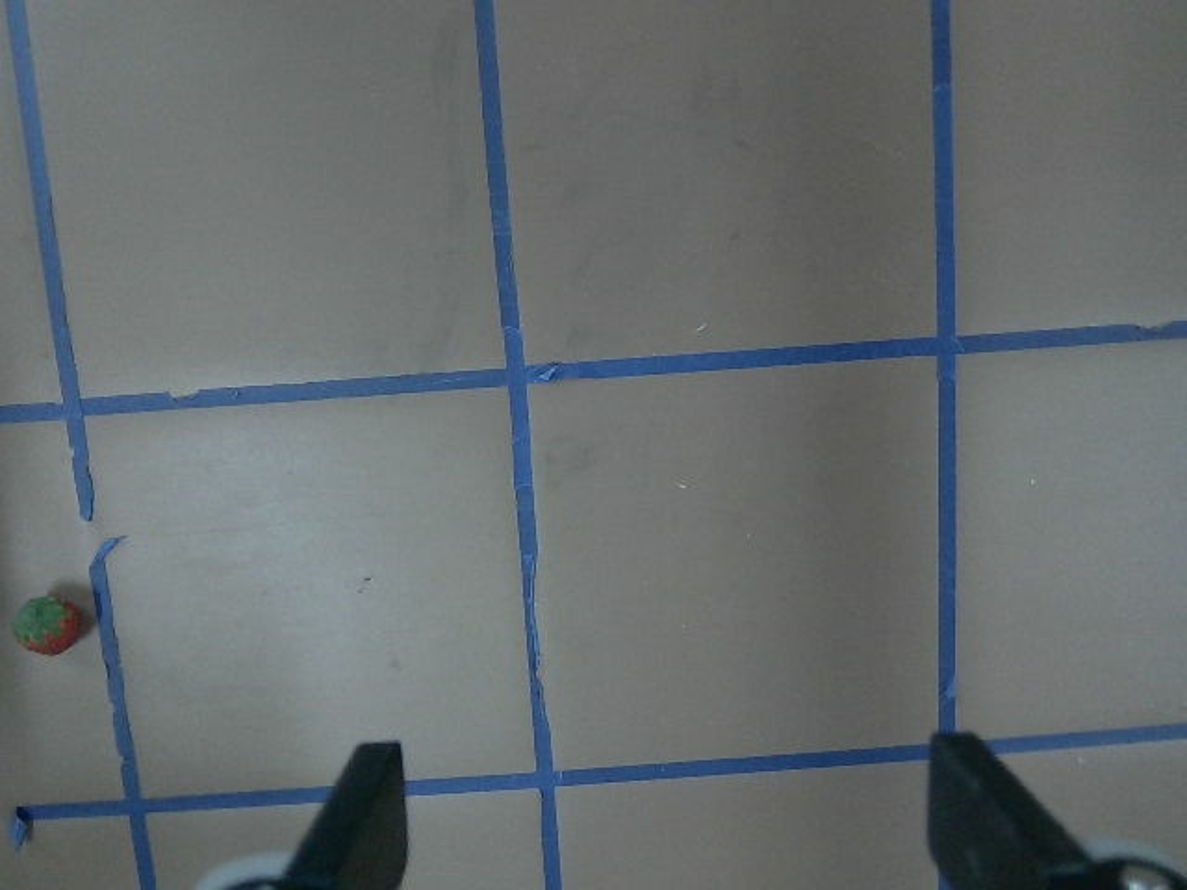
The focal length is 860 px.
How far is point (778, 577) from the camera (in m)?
0.490
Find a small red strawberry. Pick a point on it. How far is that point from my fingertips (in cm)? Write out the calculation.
Where the fingertips would meet: pixel (661, 758), depth ~ 16.0 cm
Small red strawberry: pixel (47, 625), depth ~ 46.1 cm
Ahead = object depth - fingertip depth = 46.1 - 16.0 = 30.1 cm
Right of the fingertips ~ -30.7 cm
Down from the fingertips ~ 3.8 cm
Straight-line distance = sqrt(ahead**2 + right**2 + down**2) = sqrt(30.1**2 + (-30.7)**2 + 3.8**2) = 43.2 cm
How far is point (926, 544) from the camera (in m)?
0.488
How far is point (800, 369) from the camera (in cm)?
47.2
